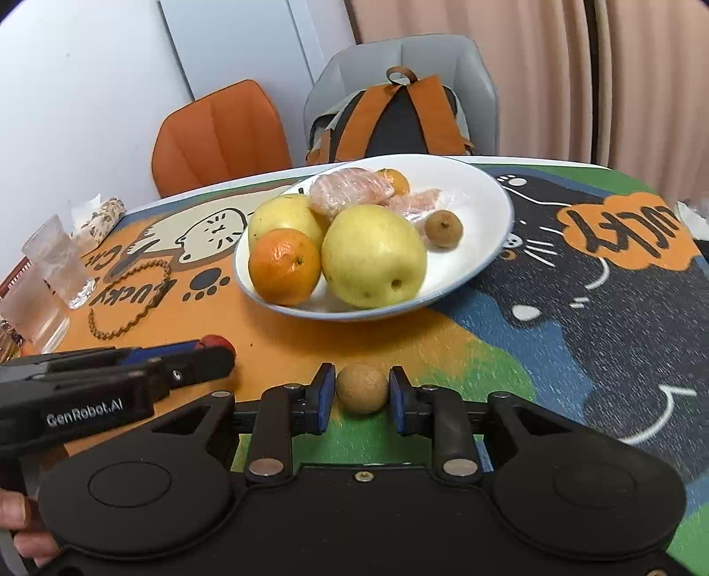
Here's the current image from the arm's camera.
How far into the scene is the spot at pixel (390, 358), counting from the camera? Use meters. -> 0.185 meters
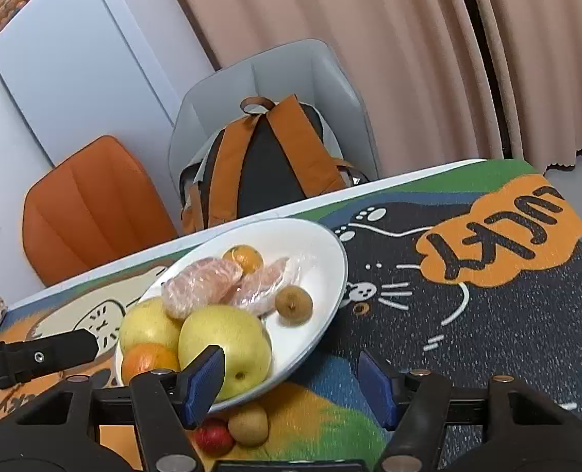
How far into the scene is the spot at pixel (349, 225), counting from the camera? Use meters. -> 0.373 meters
